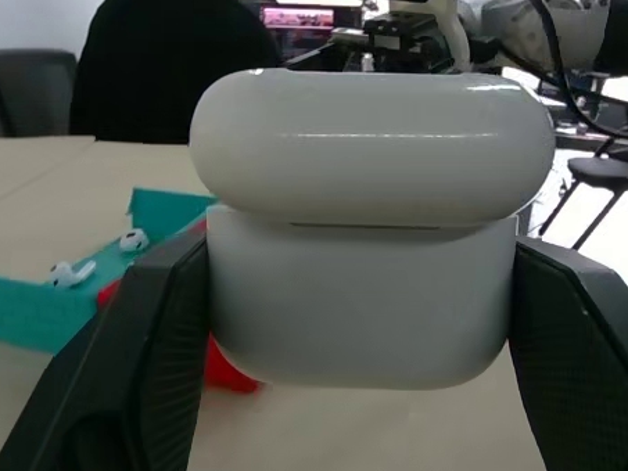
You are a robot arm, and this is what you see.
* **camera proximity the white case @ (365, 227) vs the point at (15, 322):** white case @ (365, 227)
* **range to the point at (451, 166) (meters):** 0.076
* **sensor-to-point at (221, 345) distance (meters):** 0.094
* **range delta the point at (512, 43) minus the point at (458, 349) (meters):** 0.296
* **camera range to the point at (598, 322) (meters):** 0.067
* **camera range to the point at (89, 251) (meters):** 0.436
